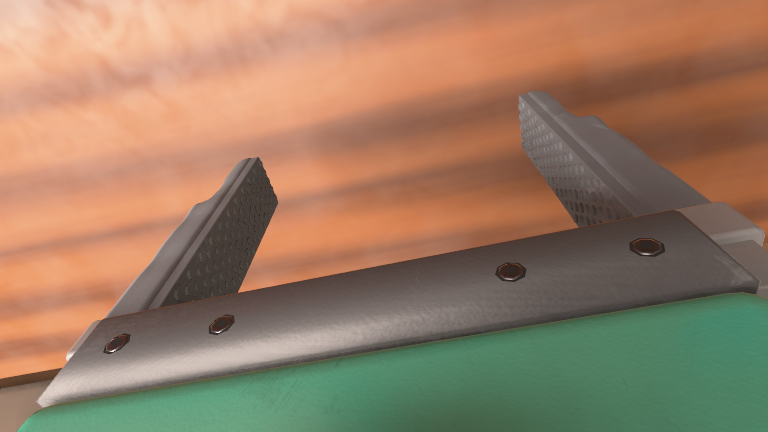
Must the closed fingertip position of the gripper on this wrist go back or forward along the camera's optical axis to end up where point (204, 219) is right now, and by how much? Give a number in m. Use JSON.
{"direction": "back", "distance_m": 0.043}

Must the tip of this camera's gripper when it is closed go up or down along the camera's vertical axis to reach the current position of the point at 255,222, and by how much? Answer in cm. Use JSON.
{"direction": "down", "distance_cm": 3.0}

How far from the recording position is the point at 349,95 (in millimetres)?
242

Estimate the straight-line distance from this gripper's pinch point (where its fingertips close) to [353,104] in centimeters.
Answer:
7.4

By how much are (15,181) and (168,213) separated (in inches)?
3.75

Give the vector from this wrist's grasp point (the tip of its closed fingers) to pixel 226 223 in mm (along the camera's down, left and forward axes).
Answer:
(30, 56, -39)

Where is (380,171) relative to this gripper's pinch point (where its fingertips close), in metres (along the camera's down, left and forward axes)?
(0.000, 0.005, 0.083)

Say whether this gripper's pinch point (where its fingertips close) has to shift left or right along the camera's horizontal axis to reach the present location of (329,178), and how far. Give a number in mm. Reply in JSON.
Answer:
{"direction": "left", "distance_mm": 37}

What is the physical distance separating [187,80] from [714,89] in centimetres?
29.6

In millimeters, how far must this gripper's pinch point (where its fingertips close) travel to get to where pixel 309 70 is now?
86

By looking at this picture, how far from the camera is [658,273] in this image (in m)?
0.061

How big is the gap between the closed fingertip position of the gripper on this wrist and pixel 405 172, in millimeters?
84

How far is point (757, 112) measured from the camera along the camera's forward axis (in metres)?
0.245

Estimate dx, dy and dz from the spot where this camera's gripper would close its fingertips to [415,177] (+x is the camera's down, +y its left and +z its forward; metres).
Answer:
(0.003, -0.017, 0.085)

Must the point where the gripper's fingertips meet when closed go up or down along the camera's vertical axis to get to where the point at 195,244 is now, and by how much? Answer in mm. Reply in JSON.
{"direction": "down", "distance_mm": 36}

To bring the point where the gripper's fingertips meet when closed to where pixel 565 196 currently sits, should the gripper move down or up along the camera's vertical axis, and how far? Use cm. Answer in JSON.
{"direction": "down", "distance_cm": 2.1}

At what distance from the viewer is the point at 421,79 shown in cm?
23.7

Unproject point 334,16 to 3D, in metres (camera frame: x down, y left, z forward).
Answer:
(-0.104, 0.026, 0.221)

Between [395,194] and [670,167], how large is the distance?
0.562ft

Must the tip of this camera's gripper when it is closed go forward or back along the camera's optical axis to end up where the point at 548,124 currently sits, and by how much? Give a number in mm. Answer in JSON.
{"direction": "back", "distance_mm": 44}
